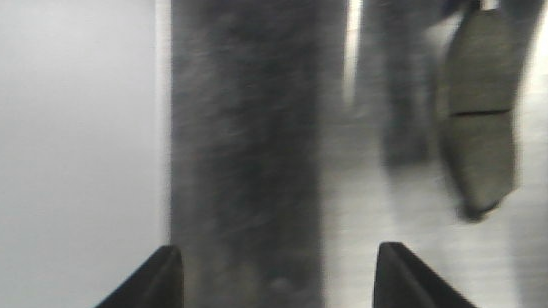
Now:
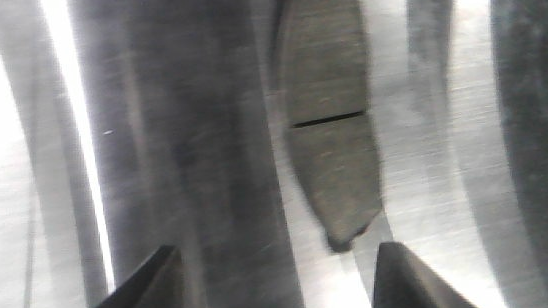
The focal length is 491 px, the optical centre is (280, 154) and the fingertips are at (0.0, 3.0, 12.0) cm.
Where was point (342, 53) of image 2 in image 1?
[498, 64]
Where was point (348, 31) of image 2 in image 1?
[504, 48]
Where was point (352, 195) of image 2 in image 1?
[496, 173]
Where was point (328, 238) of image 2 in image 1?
[465, 207]
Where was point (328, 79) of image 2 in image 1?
[485, 82]
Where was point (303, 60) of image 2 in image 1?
[467, 66]
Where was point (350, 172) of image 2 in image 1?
[496, 154]
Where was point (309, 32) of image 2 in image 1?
[474, 46]
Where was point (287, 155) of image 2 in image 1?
[436, 140]
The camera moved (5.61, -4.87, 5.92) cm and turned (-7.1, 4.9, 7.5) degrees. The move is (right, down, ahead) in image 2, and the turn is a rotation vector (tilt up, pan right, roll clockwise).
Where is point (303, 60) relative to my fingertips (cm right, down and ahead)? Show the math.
In image 1: (467, 66)
Lens distortion: small
Corrected for the turn = (467, 66) rotated by (7.1, -4.9, -7.5) degrees = (409, -16)
Shift in x = 409 - 303 = 106 px
Pixels from centre = 409 - 280 = 129 px
Depth = (focal length · move right - pixels from centre · move ahead) / shift = (491 · 5.61 - 129 · 5.92) / 106 = (2754.51 - 763.68) / 106 = 1990.83 / 106 = 18.8 cm
Right of the camera = (x - centre x) · depth / focal length = (303 - 280) · 18.8 / 491 = 0.9 cm
Down from the camera = (y - centre y) · depth / focal length = (60 - 154) · 18.8 / 491 = -3.6 cm
Offset = (right, down, depth) - fingertips = (0.9, -3.6, 18.8) - (0.0, 3.0, 12.0) = (0.9, -6.6, 6.8) cm
Is that point where the fingertips would close? no
